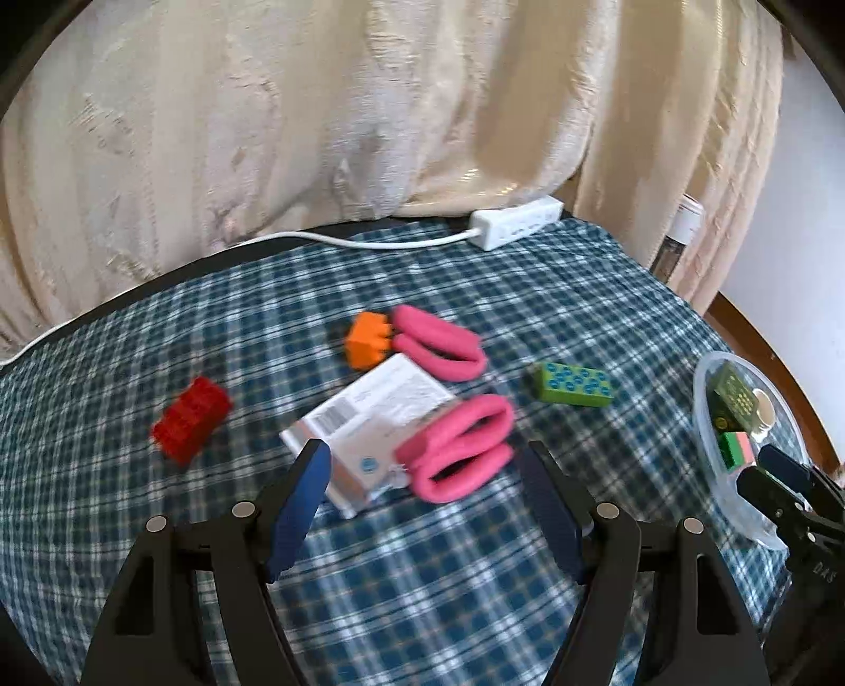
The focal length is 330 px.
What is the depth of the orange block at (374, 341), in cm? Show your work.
Physical span ≈ 3.4 cm
Edge pixels: (344, 340), (391, 342)
Span in the image = √((391 - 344)² + (342 - 340)²) = 47 px
Distance from the camera = focal length · physical span / span in the image = 330 · 3.4 / 47 = 23.9 cm
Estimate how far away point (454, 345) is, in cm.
24.3
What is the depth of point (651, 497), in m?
0.178
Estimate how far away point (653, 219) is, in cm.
45.2
